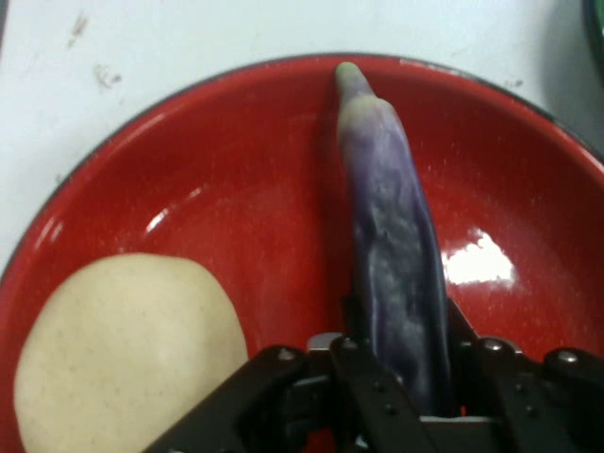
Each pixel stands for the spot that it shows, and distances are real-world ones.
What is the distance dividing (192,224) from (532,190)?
5.43 inches

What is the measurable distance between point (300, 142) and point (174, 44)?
93 millimetres

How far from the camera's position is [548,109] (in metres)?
0.251

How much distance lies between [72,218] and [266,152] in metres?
0.082

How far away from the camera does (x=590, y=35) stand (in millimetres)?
226

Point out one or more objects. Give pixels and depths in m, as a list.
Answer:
- eggplant (393, 245): 0.165 m
- potato (122, 348): 0.183 m
- plate (237, 189): 0.246 m

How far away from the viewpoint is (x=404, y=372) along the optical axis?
0.502 ft

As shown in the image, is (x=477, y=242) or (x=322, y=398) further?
(x=477, y=242)

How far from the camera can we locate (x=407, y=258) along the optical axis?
0.164 meters

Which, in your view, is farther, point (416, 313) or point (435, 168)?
point (435, 168)

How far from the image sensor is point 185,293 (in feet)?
0.640

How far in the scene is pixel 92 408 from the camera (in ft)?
0.579

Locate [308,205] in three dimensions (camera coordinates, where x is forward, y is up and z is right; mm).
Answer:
(242, 9, 2)

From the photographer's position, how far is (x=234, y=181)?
0.246 metres

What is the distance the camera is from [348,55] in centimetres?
22.6

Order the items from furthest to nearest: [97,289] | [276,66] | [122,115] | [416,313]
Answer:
[122,115], [276,66], [97,289], [416,313]

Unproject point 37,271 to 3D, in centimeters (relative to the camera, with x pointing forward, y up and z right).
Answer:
(20.8, -1.6, -9.6)

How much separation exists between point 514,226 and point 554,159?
3.1 centimetres
